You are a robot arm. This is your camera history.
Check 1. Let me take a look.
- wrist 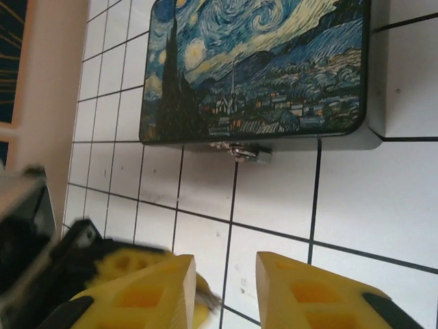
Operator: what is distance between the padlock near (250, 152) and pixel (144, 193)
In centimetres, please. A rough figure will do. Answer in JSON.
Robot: {"result_cm": 25}
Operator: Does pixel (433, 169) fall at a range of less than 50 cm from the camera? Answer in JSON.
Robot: {"result": true}
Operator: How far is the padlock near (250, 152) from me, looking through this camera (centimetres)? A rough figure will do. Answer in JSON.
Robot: {"result_cm": 27}
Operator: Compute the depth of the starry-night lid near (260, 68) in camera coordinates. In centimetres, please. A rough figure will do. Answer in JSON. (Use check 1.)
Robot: {"result_cm": 22}
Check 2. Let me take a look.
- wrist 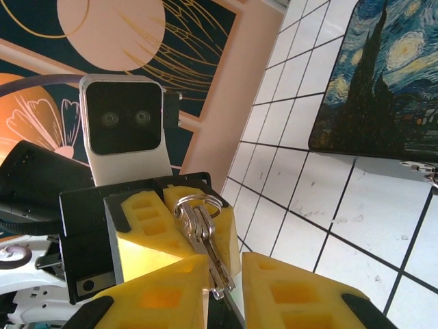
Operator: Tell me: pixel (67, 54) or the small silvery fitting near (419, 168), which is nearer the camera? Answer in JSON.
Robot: {"result": "small silvery fitting near (419, 168)"}
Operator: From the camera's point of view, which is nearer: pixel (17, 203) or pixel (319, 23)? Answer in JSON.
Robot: {"result": "pixel (17, 203)"}
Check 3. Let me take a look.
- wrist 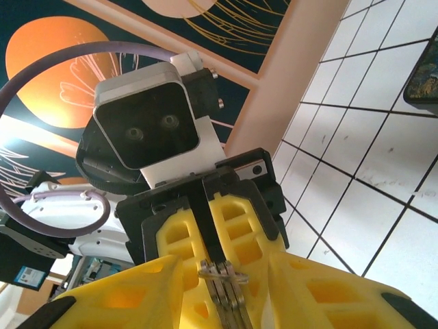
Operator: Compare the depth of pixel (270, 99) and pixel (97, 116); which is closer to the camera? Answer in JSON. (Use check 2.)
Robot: {"result": "pixel (97, 116)"}
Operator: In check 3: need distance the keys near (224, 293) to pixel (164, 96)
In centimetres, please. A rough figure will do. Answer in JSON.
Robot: {"result_cm": 8}
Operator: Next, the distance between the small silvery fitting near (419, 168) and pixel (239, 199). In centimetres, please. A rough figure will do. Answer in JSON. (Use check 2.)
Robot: {"result_cm": 44}
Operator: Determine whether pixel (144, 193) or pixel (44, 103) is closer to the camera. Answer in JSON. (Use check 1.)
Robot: {"result": "pixel (144, 193)"}
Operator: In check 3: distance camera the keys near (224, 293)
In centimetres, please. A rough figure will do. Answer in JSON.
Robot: {"result_cm": 10}
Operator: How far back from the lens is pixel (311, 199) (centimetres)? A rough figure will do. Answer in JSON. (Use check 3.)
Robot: {"result_cm": 46}
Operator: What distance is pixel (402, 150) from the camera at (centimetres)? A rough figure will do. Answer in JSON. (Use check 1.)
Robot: {"result_cm": 22}
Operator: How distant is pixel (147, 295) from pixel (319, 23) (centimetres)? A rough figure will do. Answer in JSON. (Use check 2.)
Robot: {"result_cm": 59}
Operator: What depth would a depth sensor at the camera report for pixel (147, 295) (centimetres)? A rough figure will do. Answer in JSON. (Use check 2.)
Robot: {"result_cm": 7}
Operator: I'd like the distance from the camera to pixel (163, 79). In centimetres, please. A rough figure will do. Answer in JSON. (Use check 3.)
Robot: {"result_cm": 12}
